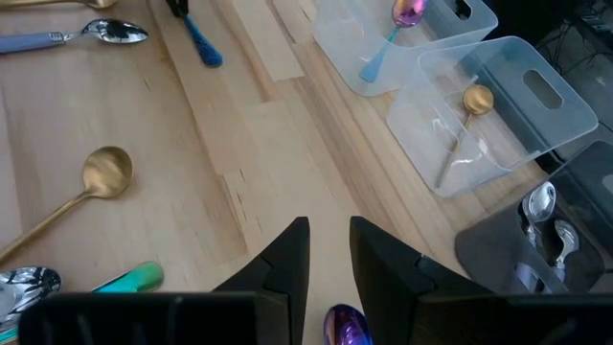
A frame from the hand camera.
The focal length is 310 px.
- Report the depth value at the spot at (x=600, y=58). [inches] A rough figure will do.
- 83 inches.
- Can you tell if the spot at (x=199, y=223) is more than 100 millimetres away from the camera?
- Yes.
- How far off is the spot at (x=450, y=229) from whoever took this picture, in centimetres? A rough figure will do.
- 31 centimetres.
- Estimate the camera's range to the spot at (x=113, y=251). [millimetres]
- 222 millimetres.
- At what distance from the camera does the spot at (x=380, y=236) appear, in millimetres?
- 88 millimetres.
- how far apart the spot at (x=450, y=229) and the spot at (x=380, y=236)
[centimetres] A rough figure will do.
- 26 centimetres.
